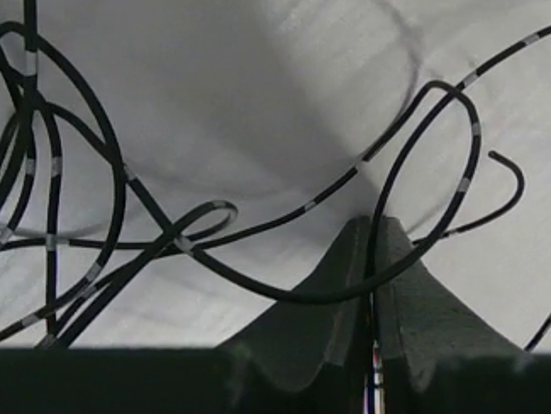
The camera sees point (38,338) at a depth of 6.1 inches.
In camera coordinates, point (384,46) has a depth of 4.8 inches.
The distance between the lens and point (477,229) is 6.4 inches.
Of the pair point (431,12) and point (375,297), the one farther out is point (431,12).
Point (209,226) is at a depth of 5.6 inches.
